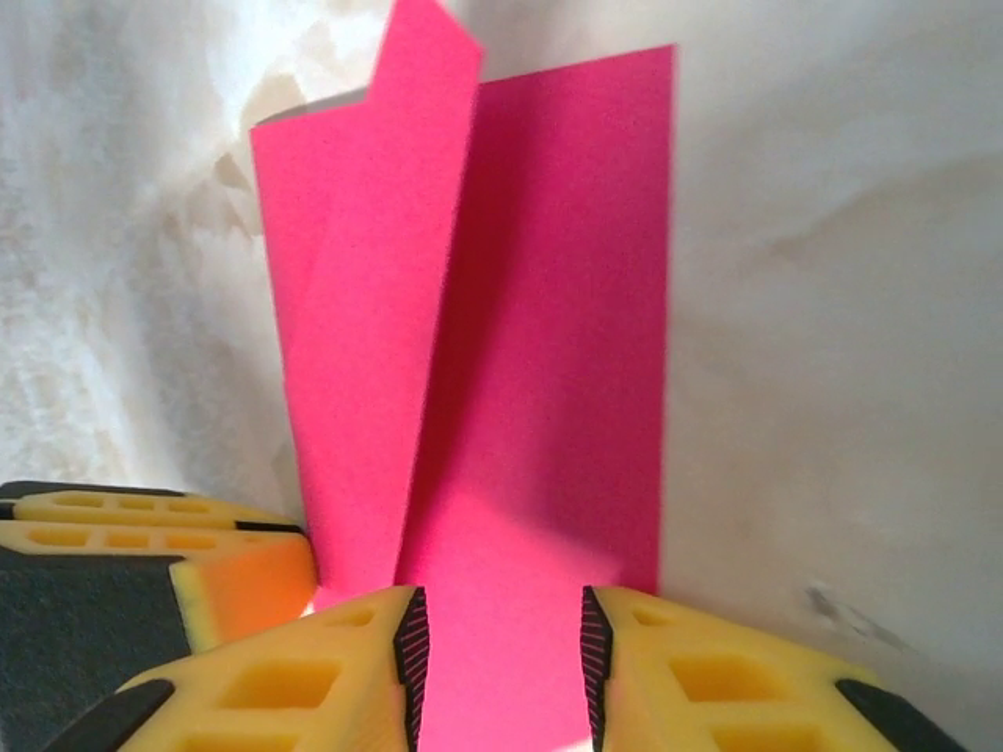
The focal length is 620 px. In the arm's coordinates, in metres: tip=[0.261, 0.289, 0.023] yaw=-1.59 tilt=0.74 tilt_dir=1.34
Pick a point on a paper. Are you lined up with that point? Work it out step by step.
Paper: at (475, 403)
Going straight down, the gripper lands at: (559, 575)
Offset right in the picture: about -0.018 m
Offset up in the picture: about 0.027 m
Picture right, in the arm's axes = (cos(yaw), sin(yaw)) = (cos(-1.59), sin(-1.59)) = (-0.019, -1.000)
Picture up, in the arm's axes = (-sin(yaw), cos(yaw)) = (1.000, -0.019)
Move = offset right * picture right + offset up * picture up = -0.018 * (-0.019, -1.000) + 0.027 * (1.000, -0.019) = (0.027, 0.017) m
New position = tip + move = (0.261, 0.289) + (0.027, 0.017) = (0.288, 0.306) m
Length of the move = sqrt(0.027^2 + 0.017^2) = 0.032 m
Lined up (within 0.02 m)? 0.032 >= 0.02, so no
